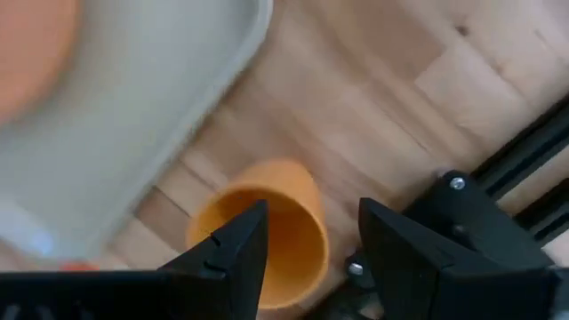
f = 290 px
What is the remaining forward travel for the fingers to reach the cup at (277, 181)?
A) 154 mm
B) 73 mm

B

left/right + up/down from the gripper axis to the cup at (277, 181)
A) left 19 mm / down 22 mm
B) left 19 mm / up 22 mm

A

